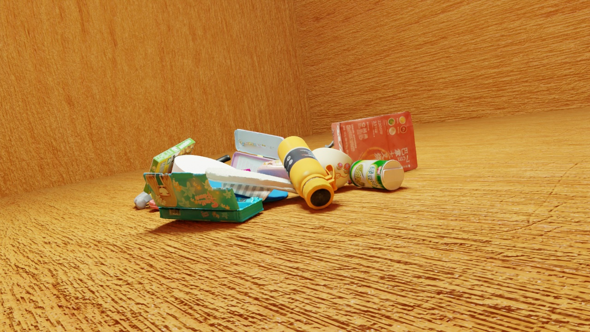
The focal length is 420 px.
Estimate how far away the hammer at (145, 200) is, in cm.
132.8
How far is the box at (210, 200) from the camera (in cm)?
90.6
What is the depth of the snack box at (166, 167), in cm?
125.7
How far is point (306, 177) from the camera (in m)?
0.91
